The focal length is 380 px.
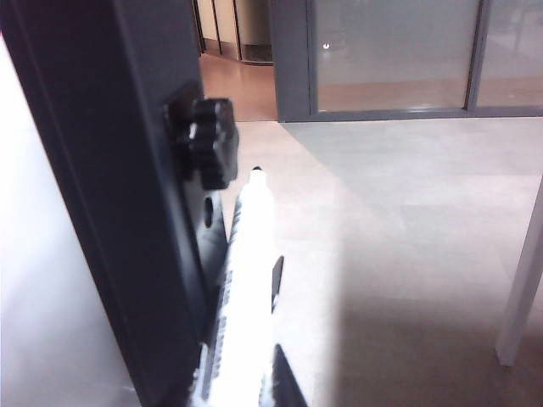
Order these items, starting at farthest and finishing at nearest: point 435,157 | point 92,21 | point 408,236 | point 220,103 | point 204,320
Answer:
1. point 435,157
2. point 408,236
3. point 204,320
4. point 220,103
5. point 92,21

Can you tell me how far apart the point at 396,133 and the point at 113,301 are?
2637mm

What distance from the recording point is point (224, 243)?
0.127m

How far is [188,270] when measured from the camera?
103mm

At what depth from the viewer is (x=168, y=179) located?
0.292 ft

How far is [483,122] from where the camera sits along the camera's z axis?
2.635 meters

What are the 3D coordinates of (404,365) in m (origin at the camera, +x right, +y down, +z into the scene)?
(0.345, 0.439, 1.046)

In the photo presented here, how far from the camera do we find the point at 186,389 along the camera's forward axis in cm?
7.6

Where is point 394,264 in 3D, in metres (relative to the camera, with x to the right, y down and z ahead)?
(0.430, 0.228, 1.403)

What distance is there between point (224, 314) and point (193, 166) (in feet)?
0.124

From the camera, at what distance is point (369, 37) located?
2509 mm

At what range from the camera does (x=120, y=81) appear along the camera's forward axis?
7.7 cm

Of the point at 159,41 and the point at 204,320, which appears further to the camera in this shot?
the point at 204,320

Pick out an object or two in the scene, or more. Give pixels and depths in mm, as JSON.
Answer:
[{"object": "white post", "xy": [522, 280], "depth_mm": 928}, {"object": "black knob", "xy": [212, 140], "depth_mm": 90}, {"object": "marker pen", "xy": [246, 255], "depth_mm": 112}]

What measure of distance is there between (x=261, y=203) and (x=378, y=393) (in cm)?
101.2

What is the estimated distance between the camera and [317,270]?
4.605 feet

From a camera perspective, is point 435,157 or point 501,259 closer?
point 501,259

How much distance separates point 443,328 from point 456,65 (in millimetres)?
1979
